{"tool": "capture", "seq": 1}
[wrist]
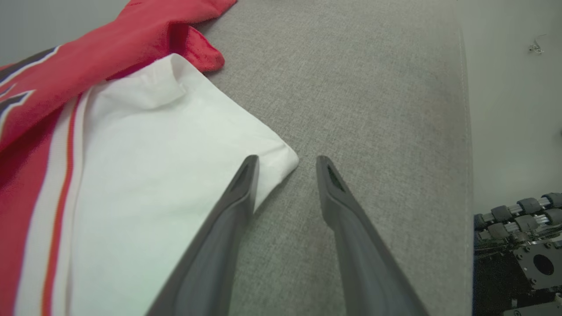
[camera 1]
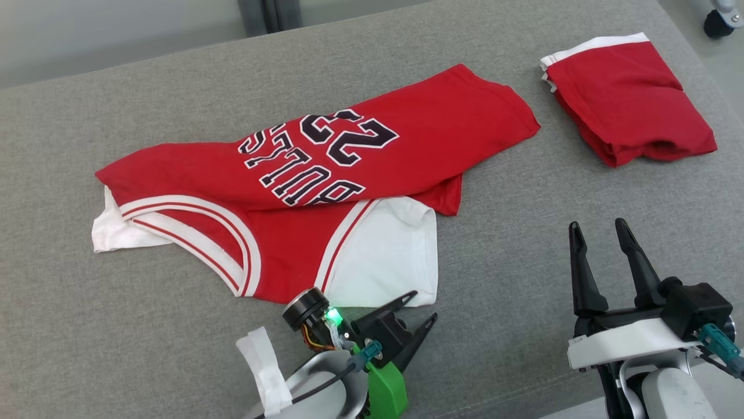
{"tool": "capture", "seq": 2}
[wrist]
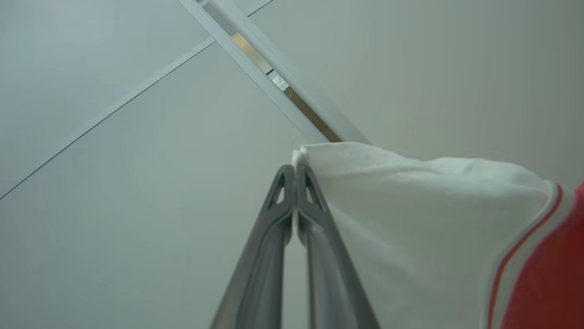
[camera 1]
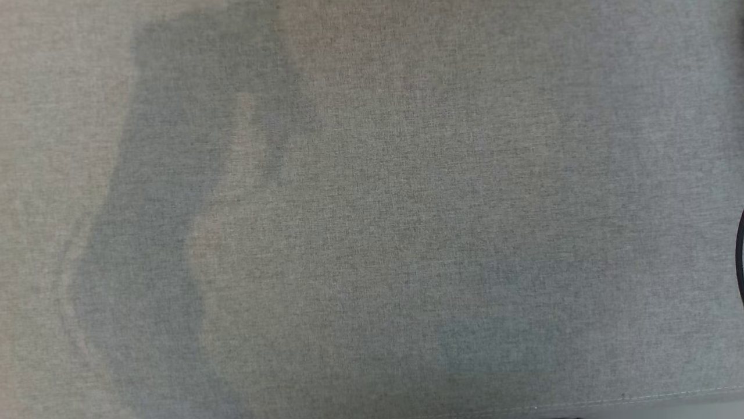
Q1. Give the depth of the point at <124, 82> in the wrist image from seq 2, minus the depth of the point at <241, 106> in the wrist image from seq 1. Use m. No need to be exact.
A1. 0.35 m.

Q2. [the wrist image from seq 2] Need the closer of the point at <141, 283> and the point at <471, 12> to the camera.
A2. The point at <141, 283>.

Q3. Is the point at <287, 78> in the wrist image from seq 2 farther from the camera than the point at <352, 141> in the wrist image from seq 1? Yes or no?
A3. Yes.

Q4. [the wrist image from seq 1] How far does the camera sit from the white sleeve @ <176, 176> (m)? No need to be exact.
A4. 0.12 m.

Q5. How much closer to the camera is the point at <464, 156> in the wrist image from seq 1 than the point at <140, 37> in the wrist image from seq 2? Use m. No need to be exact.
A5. 0.37 m.

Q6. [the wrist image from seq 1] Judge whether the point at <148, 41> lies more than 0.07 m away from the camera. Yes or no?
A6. Yes.

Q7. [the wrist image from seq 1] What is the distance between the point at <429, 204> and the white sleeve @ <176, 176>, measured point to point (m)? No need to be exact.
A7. 0.15 m.

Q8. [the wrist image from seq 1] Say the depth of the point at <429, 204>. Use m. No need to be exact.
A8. 0.13 m.

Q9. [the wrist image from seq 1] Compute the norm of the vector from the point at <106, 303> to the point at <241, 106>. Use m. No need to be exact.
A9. 0.13 m.

